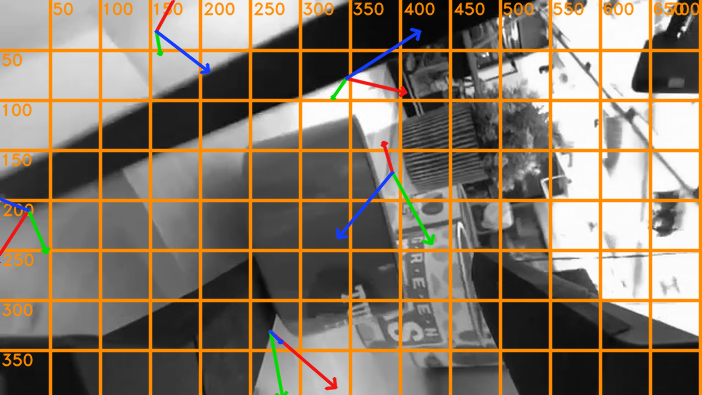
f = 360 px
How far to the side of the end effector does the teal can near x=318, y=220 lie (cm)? 1.8cm to the left
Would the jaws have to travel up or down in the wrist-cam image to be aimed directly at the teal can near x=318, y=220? Up
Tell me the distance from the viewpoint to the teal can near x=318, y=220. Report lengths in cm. 9.5cm
